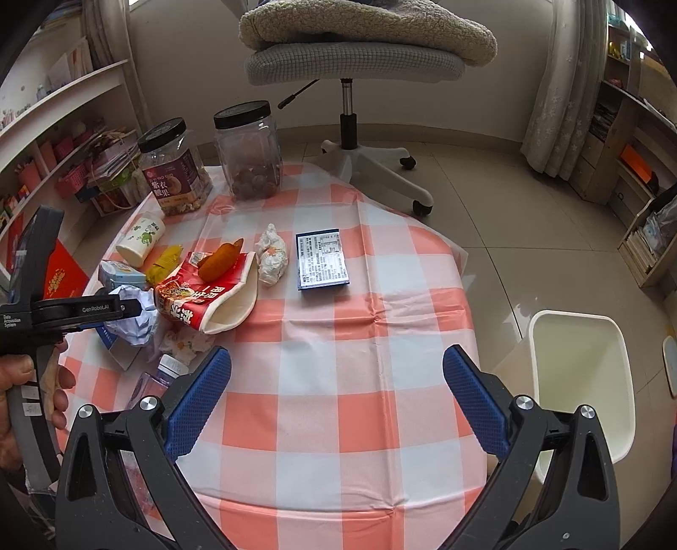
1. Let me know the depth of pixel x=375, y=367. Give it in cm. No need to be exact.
Somewhere near 24 cm.
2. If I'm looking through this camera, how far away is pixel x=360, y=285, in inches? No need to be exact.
12 in from the camera.
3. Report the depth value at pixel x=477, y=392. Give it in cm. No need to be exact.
The camera is 8 cm from pixel x=477, y=392.
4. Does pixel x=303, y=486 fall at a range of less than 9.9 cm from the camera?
No.
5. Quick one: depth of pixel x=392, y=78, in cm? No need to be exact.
Pixel x=392, y=78 sits about 40 cm away.
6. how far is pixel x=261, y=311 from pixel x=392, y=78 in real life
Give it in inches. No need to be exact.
It's about 19 in.
